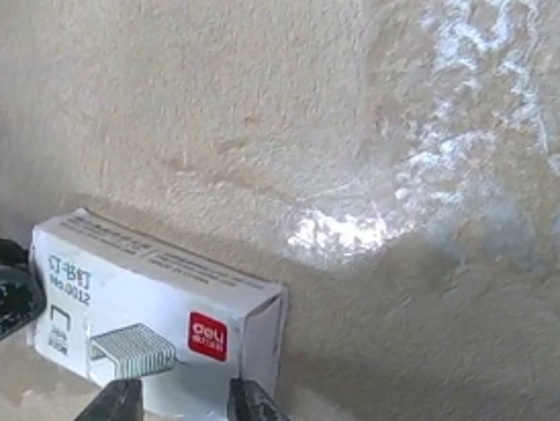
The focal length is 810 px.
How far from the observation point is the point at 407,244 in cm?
13.9

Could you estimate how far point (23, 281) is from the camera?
16.4 cm

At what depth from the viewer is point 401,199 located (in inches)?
5.42

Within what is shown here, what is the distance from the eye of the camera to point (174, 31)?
0.15 m

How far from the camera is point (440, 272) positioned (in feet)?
0.45

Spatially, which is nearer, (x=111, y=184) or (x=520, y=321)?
(x=520, y=321)

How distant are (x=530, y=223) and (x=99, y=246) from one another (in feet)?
0.27

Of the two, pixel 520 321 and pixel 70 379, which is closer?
pixel 520 321

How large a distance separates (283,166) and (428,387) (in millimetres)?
47

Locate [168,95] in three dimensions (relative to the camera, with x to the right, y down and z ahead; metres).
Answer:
(-0.022, -0.022, 0.159)

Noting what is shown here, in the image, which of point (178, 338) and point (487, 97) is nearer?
point (487, 97)

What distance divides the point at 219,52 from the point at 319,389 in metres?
0.07

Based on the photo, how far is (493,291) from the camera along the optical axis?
0.435 feet

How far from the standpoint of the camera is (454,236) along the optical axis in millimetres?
134

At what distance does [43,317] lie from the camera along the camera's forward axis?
0.17 m

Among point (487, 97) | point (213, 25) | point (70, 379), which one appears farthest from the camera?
point (70, 379)

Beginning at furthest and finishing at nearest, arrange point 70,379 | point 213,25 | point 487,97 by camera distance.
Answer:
point 70,379 → point 213,25 → point 487,97

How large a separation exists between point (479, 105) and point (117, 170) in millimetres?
77

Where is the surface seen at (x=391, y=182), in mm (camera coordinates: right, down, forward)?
(18, -4, 138)

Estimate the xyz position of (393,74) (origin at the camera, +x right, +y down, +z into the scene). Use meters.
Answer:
(0.018, -0.021, 0.134)

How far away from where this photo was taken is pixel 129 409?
0.13 m

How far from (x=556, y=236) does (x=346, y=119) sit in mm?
39

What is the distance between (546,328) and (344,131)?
0.05 m
